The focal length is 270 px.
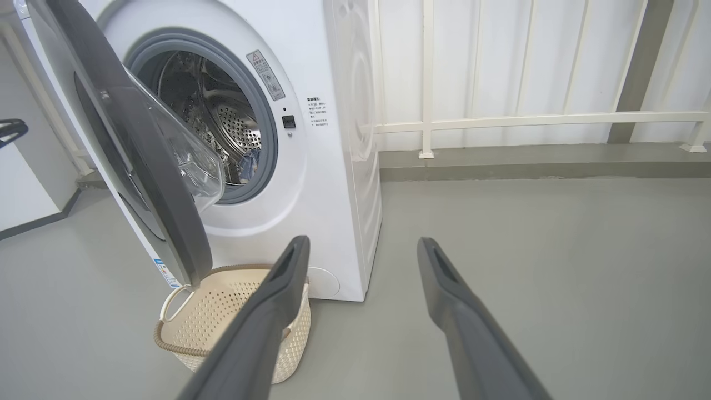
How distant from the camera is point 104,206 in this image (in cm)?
132.0

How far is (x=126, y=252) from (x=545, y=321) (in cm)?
126.3

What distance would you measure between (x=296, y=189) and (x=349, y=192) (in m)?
0.104

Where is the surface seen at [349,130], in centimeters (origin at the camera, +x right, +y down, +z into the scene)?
(-0.9, -12.2, 48.8)

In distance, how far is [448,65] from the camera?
1.073 m

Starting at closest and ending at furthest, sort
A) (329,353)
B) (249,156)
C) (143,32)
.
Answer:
(143,32), (329,353), (249,156)

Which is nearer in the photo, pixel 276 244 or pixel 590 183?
pixel 276 244

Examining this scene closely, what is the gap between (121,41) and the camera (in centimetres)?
42.8

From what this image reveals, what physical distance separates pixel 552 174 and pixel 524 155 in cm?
13.3

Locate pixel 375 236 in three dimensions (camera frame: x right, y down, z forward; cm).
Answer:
(5.7, 10.7, 76.9)

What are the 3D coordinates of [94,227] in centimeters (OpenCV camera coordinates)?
(-112.8, 12.4, 114.4)

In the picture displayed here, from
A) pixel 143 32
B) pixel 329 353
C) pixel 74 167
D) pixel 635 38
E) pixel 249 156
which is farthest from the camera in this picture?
pixel 74 167

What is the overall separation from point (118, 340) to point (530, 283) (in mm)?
982

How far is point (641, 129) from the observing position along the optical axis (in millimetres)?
1093

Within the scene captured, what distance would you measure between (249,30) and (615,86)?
52.96 inches

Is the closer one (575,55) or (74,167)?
(575,55)

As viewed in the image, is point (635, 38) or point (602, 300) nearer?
point (602, 300)

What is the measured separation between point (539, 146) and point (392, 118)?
26.19 inches

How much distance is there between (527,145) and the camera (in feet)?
3.984

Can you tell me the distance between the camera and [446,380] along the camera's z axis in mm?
466

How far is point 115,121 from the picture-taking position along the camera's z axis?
21.7 cm

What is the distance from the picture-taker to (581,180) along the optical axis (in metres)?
1.021

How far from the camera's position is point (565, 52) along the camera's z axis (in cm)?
98.0
